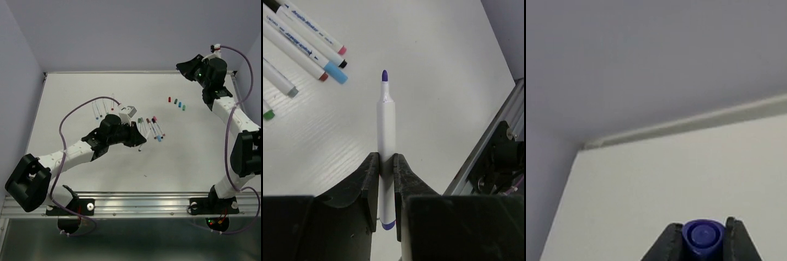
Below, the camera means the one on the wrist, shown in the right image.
Input: Camera distance of the small dark-blue pen cap at (x=703, y=256)? Answer in cm.
Output: 12.3 centimetres
Input: What depth would a depth sensor at the camera report for the point at (x=562, y=10)? Answer in cm.
Output: 54.0 centimetres
Input: camera to the point at (x=739, y=104) distance pls
Answer in cm.
Output: 61.8 centimetres
Input: Can you tell me which is farther away, the point at (x=649, y=102) or the point at (x=744, y=252)?
Output: The point at (x=649, y=102)
